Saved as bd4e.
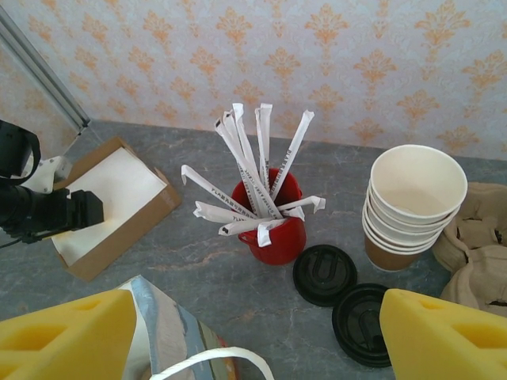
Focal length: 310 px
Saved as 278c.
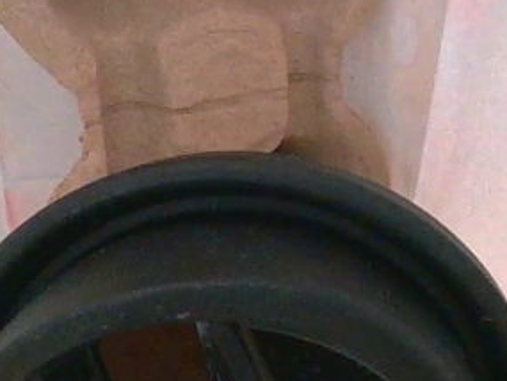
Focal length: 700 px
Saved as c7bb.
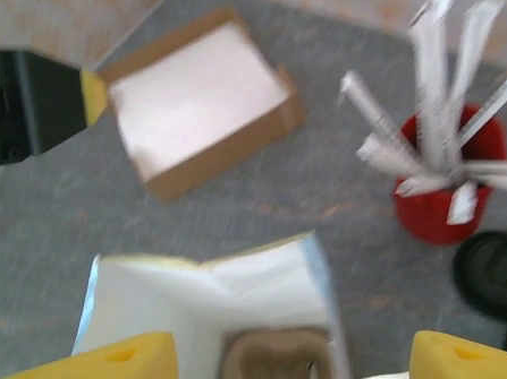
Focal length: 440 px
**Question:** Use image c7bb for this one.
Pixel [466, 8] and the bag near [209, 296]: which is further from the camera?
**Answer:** pixel [466, 8]

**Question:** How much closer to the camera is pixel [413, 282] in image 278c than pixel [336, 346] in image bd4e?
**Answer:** 12 inches

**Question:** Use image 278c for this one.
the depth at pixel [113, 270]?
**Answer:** 3 inches

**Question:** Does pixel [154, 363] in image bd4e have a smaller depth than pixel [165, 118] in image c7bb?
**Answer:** yes

